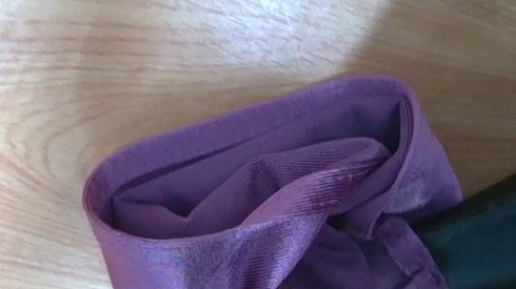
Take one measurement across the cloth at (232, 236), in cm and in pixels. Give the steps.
Physical span ≈ 8.1 cm
Edge pixels: (110, 276), (451, 166)
Apparent span = sqrt((451 - 110)^2 + (276 - 166)^2) = 358 px
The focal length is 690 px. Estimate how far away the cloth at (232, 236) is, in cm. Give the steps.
Distance from the camera = focal length * physical span / apparent span = 690 * 8.1 / 358 = 15.6 cm
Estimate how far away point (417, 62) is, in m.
0.158
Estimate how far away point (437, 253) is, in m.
0.164
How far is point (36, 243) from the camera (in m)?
0.162
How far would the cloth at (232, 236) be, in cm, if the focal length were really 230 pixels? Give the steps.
Distance from the camera = focal length * physical span / apparent span = 230 * 8.1 / 358 = 5.2 cm
